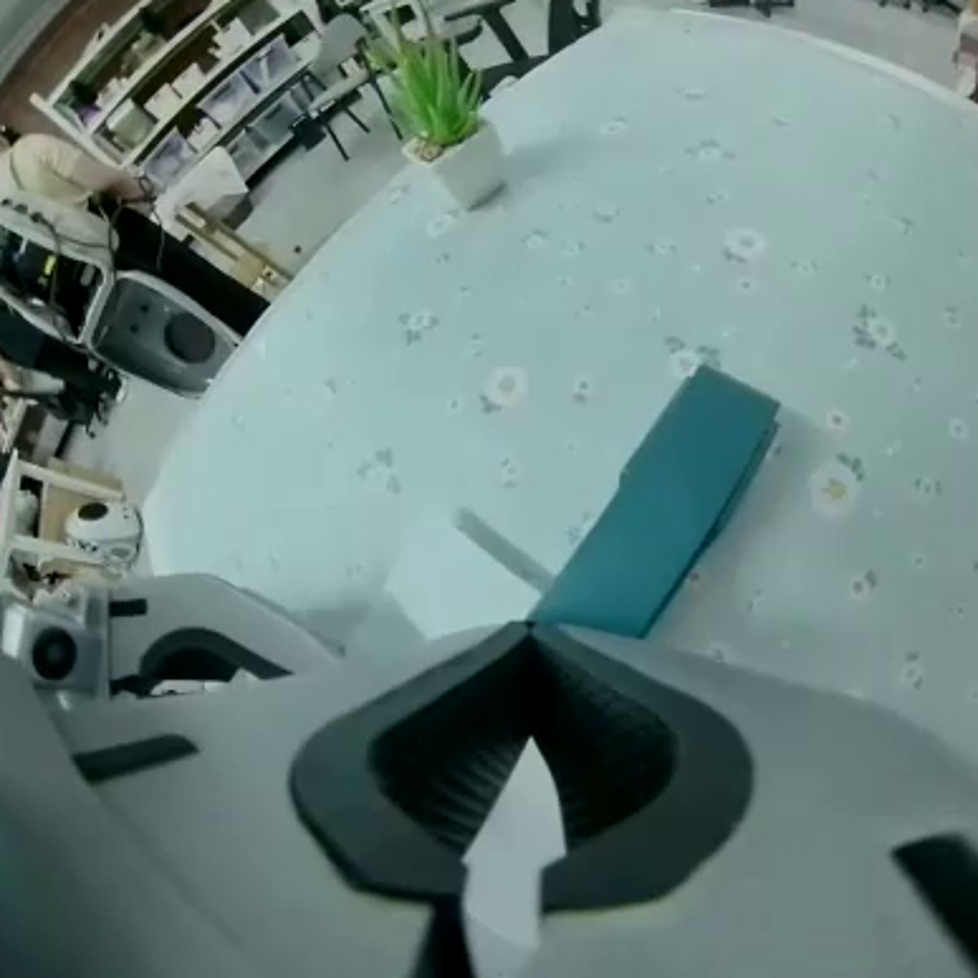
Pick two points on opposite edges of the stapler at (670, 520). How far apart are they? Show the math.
Physical size ≈ 3.2 cm
Endpoints: (617, 486), (708, 545)
Size in the image = √((708 − 617)² + (545 − 486)²) = 108 px
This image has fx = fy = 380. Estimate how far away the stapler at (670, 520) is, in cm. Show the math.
Distance = focal length × physical size / size in the image = 380 × 3.2 / 108 = 11.3 cm
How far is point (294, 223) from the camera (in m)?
1.994
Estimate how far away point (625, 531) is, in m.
0.106
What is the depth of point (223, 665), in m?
0.108
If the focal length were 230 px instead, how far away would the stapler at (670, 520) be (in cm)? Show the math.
Distance = focal length × physical size / size in the image = 230 × 3.2 / 108 = 6.8 cm
